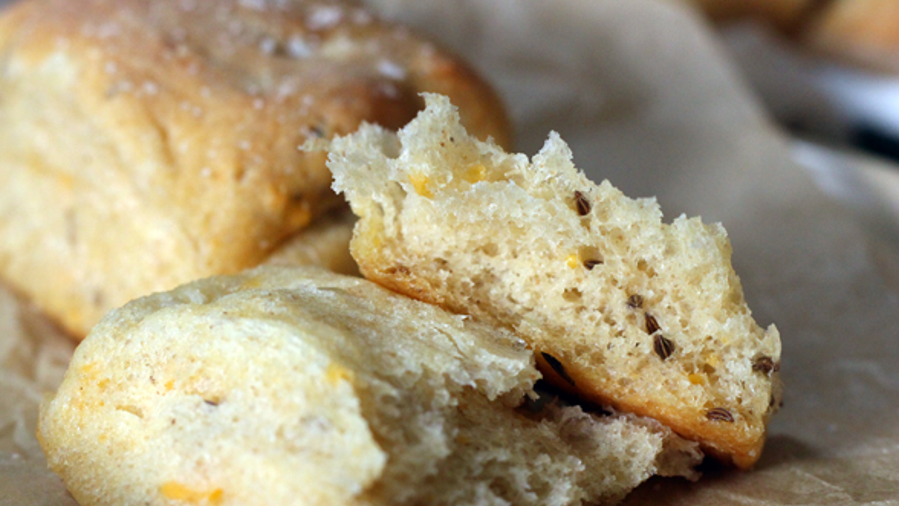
Say how far the soft white bread near 327,433 is from the blurred bread in background near 170,124. (Unit: cm) Number only.
8
From where this photo was taken, how far away is the soft white bread near 327,433 (cm)? Number only.
16
Please report the distance between the lens and the blurred bread in background near 170,124. (Unit: cm) Number only.
22
